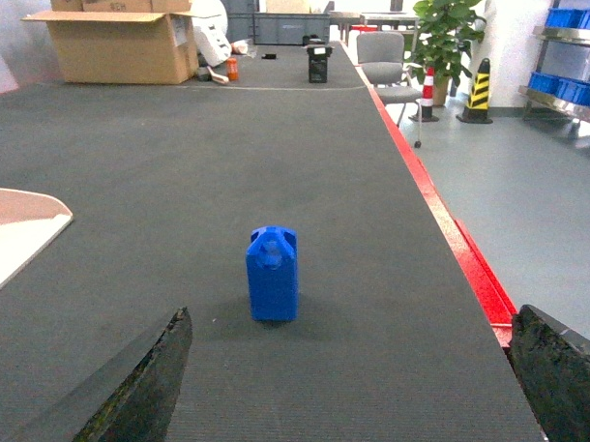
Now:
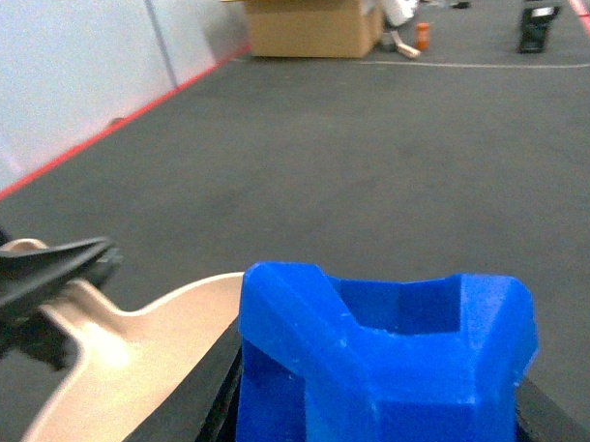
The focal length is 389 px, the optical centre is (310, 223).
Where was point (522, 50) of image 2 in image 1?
[311, 81]
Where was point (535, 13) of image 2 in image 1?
[315, 51]
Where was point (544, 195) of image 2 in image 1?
[314, 152]
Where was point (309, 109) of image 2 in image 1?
[122, 114]
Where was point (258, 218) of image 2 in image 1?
[58, 182]
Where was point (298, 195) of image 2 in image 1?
[103, 165]
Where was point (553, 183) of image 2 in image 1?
[322, 145]
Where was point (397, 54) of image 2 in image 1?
[211, 82]
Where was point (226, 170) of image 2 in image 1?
[24, 155]
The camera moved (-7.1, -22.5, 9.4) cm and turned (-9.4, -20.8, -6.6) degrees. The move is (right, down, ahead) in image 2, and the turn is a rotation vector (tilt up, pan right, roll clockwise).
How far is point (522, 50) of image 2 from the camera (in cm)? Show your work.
In image 1: (311, 81)
Lens distortion: small
Corrected for the turn = (311, 81) rotated by (9.4, 20.8, 6.6) degrees = (489, -3)
Shift in y = -3 - 50 = -53 px
Pixels from centre = -3 - 223 = -226 px
Depth = (focal length · move down - pixels from centre · move ahead) / shift = (389 · (-22.5) - (-226) · 9.4) / (-53) = (-8752.5 - (-2124.4)) / (-53) = -6628.1 / (-53) = 125.1 cm
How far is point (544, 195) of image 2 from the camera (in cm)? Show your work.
In image 1: (314, 152)
Lens distortion: small
Corrected for the turn = (314, 152) rotated by (9.4, 20.8, 6.6) degrees = (480, 84)
Shift in y = 84 - 195 = -111 px
Pixels from centre = 84 - 223 = -139 px
Depth = (focal length · move down - pixels from centre · move ahead) / shift = (389 · (-22.5) - (-139) · 9.4) / (-111) = (-8752.5 - (-1306.6)) / (-111) = -7445.9 / (-111) = 67.1 cm
